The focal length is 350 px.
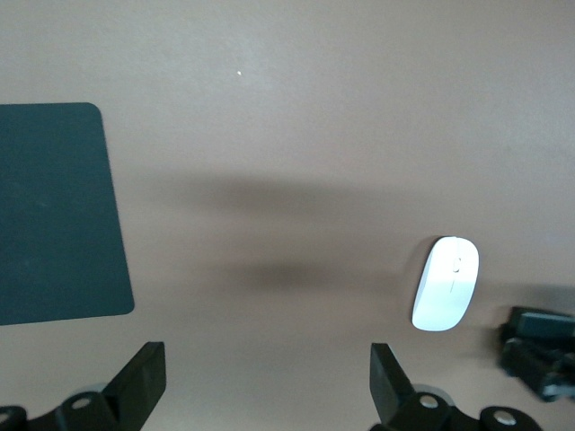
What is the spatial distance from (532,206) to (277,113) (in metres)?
0.296

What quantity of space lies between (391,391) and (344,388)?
337 mm

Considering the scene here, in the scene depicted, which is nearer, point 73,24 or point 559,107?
point 73,24

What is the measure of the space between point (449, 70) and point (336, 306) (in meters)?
0.266

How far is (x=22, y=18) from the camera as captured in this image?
28.1cm

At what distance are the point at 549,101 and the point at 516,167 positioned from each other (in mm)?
71

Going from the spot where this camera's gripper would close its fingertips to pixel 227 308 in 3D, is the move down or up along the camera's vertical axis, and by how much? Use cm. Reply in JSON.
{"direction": "down", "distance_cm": 3.3}

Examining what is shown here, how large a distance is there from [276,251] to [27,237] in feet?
0.780

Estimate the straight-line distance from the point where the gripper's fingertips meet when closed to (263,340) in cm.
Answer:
23.5

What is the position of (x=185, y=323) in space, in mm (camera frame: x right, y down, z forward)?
(-112, 111, 370)

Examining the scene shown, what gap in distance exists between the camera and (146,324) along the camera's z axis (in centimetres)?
36.5

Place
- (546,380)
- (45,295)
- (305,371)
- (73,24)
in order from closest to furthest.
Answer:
(73,24), (546,380), (45,295), (305,371)

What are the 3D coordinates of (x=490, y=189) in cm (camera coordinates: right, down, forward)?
(21.4, -3.1, 36.9)

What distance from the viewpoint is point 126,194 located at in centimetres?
32.7

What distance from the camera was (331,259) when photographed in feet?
1.211

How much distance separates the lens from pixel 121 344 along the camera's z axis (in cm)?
36.8

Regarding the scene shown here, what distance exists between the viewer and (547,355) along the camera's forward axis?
1.144ft

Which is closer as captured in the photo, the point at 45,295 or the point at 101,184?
the point at 101,184

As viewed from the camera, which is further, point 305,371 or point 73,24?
point 305,371

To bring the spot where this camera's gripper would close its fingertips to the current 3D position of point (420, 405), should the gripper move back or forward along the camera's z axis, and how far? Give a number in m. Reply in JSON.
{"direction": "back", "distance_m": 0.062}

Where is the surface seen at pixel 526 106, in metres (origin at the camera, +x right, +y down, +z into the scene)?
(0.238, -0.114, 0.349)

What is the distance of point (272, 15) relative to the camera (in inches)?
11.84

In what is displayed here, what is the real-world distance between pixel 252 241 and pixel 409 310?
0.197 m

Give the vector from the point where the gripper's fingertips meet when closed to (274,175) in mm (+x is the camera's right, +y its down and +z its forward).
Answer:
(-5, -105, 175)

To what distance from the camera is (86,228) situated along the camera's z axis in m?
0.331

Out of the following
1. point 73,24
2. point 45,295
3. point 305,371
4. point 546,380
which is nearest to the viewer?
point 73,24

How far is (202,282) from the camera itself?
0.360 metres
